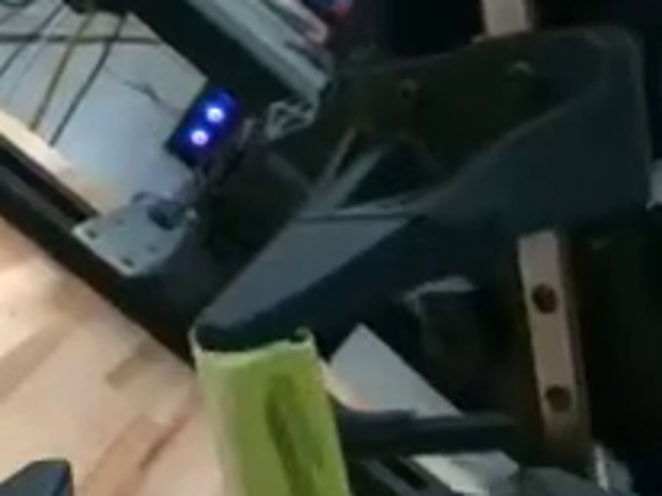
**Which has the lower depth value, point (177, 321) or point (529, 174)? Reply in plain English.**
Point (529, 174) is the nearer one.

**depth of point (497, 113)
In cm, please. Reply in plain English.**
It's roughly 21.6 cm from the lens.

**Find the depth of point (174, 337). In cm, please. Reply in plain English.**
It's 68.9 cm away.

**Determine whether point (545, 52) or point (113, 302) is closer to the camera. Reply in plain English.**
That would be point (545, 52).

**Quick one: depth of point (39, 257)? In cm, please. Reply in plain English.**
It's about 67.7 cm away.

